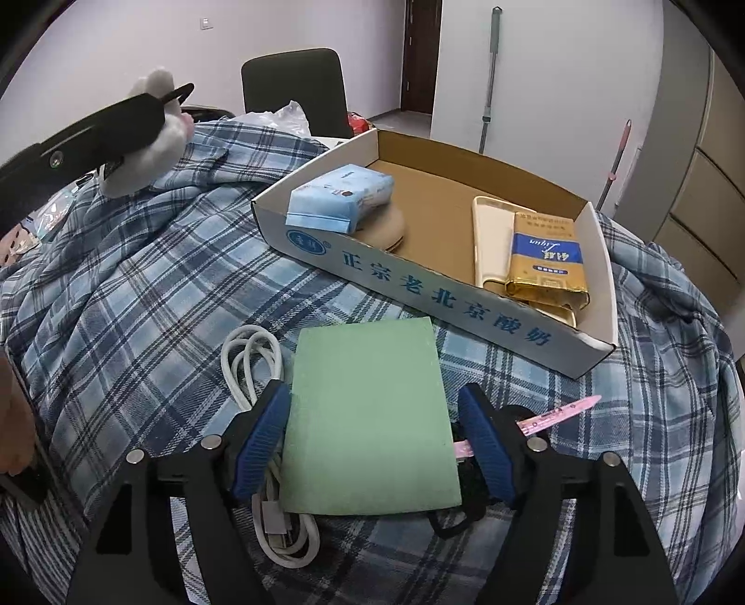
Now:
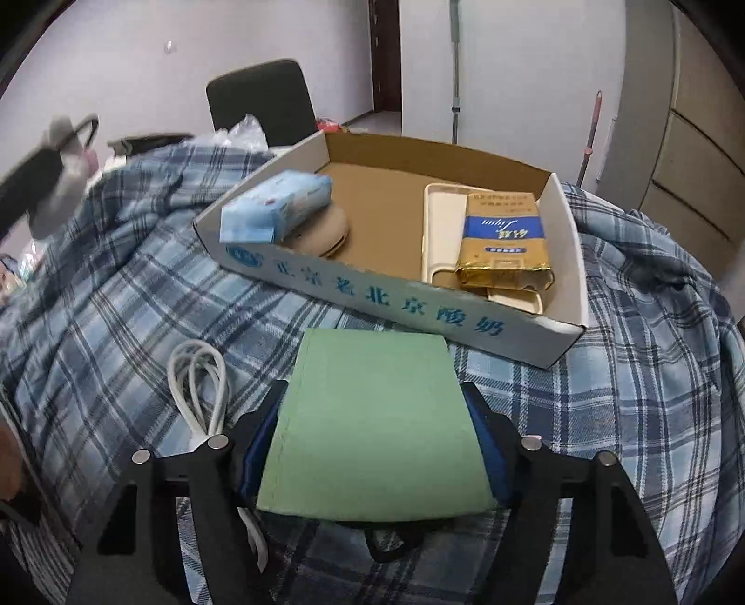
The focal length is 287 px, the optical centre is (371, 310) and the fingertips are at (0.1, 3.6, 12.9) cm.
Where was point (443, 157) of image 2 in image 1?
[490, 172]
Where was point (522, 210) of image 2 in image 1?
[563, 234]
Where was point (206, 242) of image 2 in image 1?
[262, 223]
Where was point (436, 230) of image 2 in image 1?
[484, 241]
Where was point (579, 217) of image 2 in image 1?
[608, 245]
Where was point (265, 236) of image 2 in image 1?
[339, 226]
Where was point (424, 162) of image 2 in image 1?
[473, 174]
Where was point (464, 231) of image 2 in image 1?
[513, 247]
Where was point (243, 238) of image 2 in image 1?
[313, 225]
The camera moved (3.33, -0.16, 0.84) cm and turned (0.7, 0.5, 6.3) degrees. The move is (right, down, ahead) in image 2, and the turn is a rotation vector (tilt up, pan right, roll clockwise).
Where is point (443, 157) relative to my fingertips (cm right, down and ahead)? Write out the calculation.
Match in image 1: (490, 172)
Lens distortion: too large to triangulate
Depth by eye ≈ 24.0 cm
Right of the camera ≈ 6.9 cm
Down from the camera ≈ -14.7 cm
Offset = (right, down, depth) - fingertips = (6.9, -14.7, 24.0) - (0.1, 3.6, 12.9) = (6.8, -18.3, 11.1) cm
Would the fingertips close on that exact spot? no
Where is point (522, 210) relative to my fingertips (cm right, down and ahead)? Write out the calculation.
Match in image 1: (563, 234)
Lens distortion: too large to triangulate
Depth by eye ≈ 17.0 cm
Right of the camera ≈ 10.4 cm
Down from the camera ≈ -7.0 cm
Offset = (right, down, depth) - fingertips = (10.4, -7.0, 17.0) - (0.1, 3.6, 12.9) = (10.3, -10.6, 4.1) cm
Would the fingertips close on that exact spot? no
